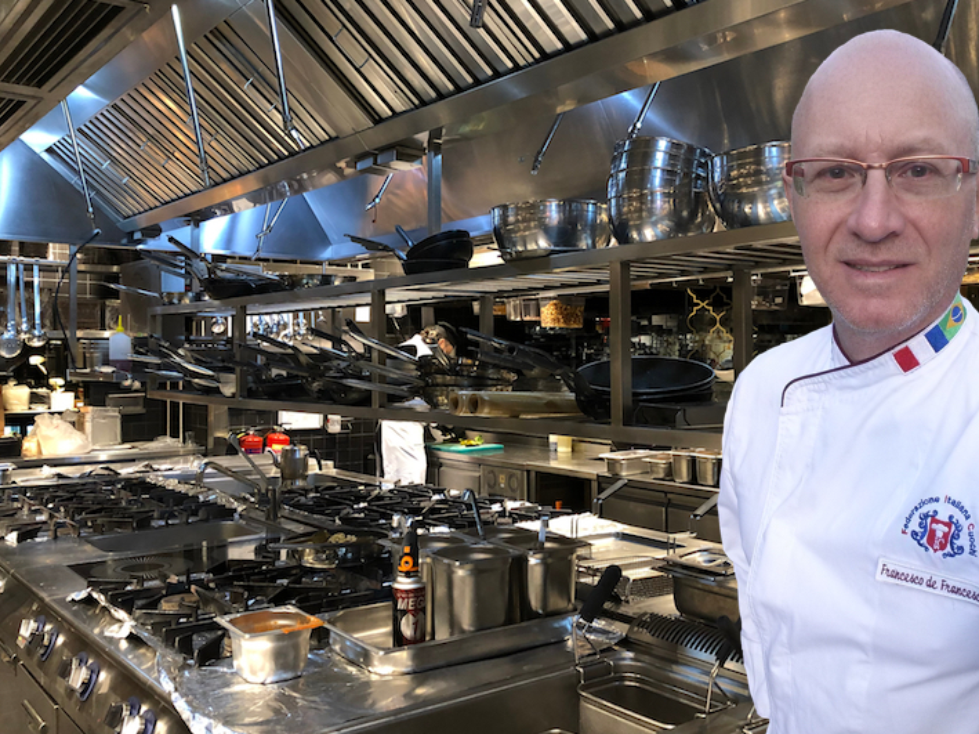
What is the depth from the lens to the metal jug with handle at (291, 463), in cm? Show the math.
Edges: (273, 464), (322, 464)
True size across the line of sight ≈ 26.7 cm
Size in pixels = 322 − 273 = 49 px
Focal length ≈ 920 px
Depth = focal length × true size ÷ size in pixels = 920 × 26.7 ÷ 49 = 501.3 cm
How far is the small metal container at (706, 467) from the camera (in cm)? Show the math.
Edges: (708, 452), (708, 486)
True size across the line of sight ≈ 19.3 cm
Size in pixels = 486 − 452 = 34 px
Depth = focal length × true size ÷ size in pixels = 920 × 19.3 ÷ 34 = 522.2 cm
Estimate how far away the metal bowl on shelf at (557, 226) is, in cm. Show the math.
Edges: (493, 234), (608, 218)
True size across the line of sight ≈ 27.8 cm
Size in pixels = √((608 − 493)² + (234 − 218)²) = 116 px
Depth = focal length × true size ÷ size in pixels = 920 × 27.8 ÷ 116 = 220.5 cm
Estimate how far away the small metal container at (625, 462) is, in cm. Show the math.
Edges: (601, 455), (650, 455)
True size across the line of sight ≈ 31.7 cm
Size in pixels = 650 − 601 = 49 px
Depth = focal length × true size ÷ size in pixels = 920 × 31.7 ÷ 49 = 595.2 cm
